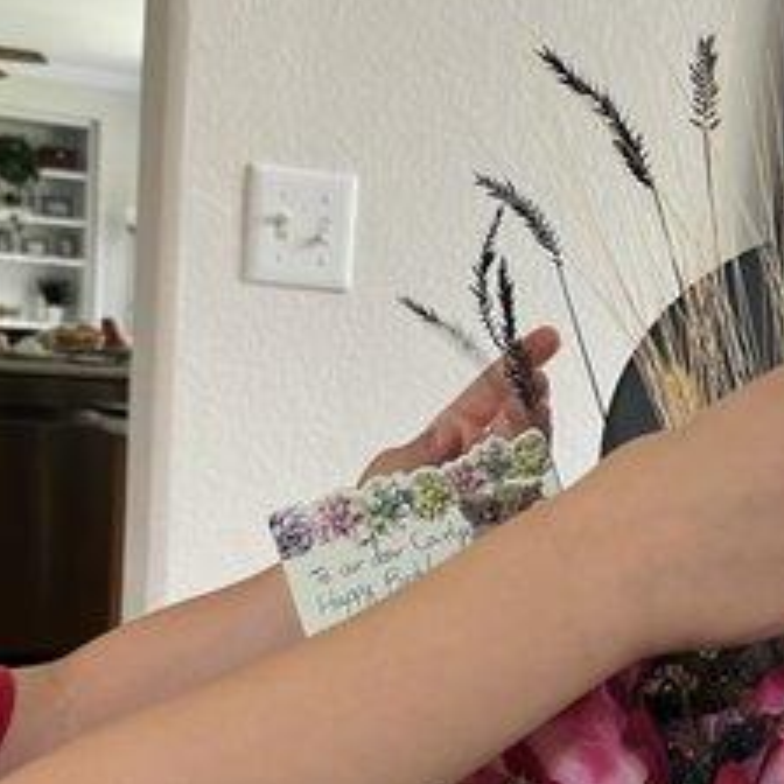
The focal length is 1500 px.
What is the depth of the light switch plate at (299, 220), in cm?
132.1
